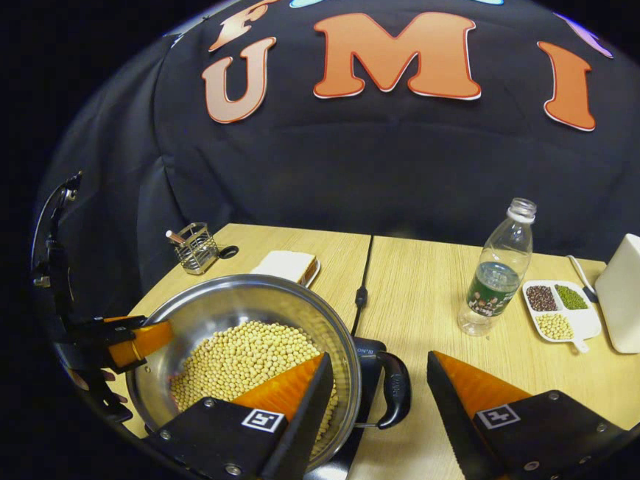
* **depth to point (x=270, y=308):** 24cm
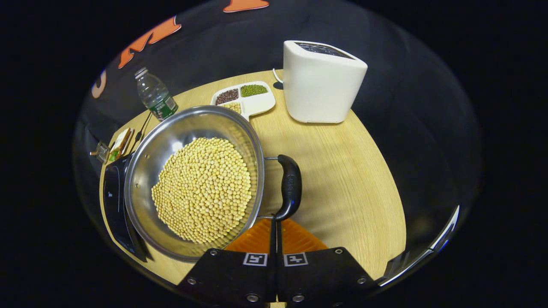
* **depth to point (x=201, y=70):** 34cm
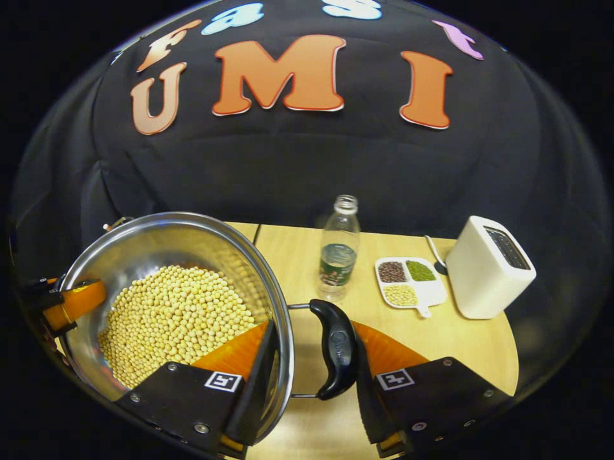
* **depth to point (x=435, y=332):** 24cm
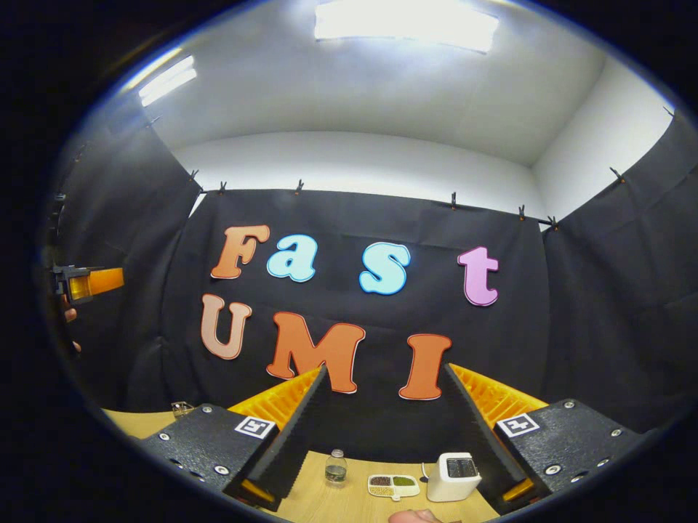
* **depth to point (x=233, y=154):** 208cm
